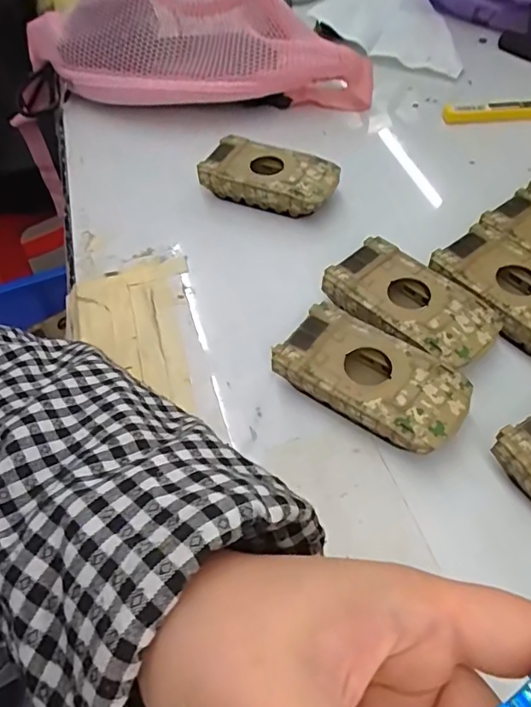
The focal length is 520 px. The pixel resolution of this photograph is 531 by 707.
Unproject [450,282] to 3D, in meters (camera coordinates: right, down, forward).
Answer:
(0.107, -0.041, 0.301)

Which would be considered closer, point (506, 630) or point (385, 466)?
point (506, 630)

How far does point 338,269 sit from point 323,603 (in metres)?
0.21

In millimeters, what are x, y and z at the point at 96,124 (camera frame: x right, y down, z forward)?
(-149, -202, 462)

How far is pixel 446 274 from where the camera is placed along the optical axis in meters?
0.31

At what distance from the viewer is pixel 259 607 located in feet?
0.43

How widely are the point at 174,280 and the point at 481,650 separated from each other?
0.887ft

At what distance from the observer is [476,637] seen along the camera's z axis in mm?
133

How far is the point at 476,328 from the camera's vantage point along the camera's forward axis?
0.28 meters

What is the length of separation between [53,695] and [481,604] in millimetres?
116

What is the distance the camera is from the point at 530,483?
234mm

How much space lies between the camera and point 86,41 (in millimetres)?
434

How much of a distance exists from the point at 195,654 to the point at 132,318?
230 mm

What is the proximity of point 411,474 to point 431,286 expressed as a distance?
111 mm

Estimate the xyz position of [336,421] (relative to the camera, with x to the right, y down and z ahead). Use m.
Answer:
(0.039, 0.037, 0.281)

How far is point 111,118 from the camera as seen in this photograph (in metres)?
0.46

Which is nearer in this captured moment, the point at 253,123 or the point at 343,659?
the point at 343,659

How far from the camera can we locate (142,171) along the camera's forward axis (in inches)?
17.19

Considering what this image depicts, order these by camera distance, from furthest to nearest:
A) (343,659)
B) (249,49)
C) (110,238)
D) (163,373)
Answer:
(249,49) → (110,238) → (163,373) → (343,659)

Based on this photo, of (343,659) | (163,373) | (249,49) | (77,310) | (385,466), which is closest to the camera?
(343,659)

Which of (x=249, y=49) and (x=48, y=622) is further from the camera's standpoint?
(x=249, y=49)

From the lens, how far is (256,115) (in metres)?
0.46
